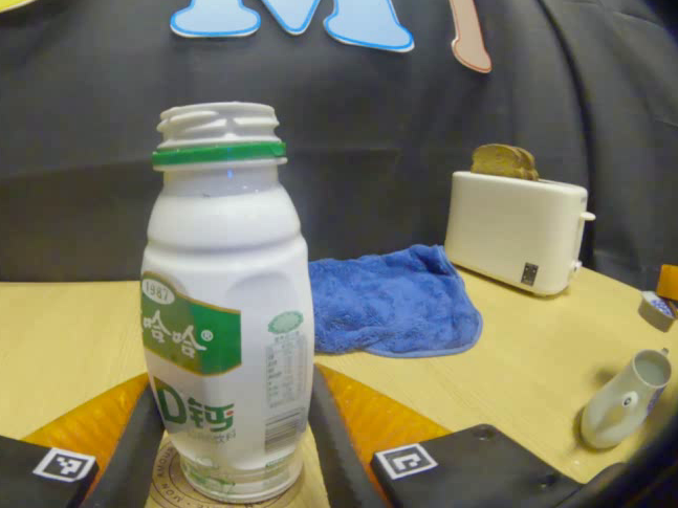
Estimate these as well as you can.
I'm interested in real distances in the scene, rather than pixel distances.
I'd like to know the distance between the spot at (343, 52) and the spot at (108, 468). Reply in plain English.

About 20.9 in apart.

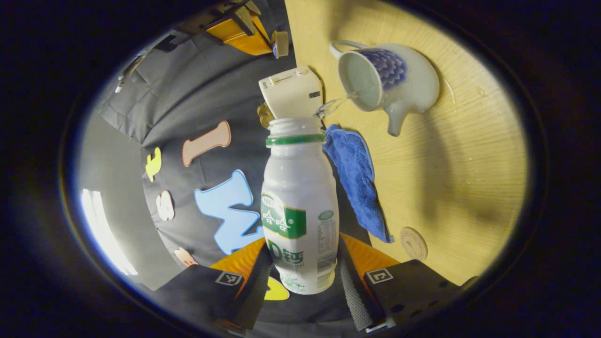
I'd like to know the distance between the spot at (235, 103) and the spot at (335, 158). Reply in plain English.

About 20.6 in apart.

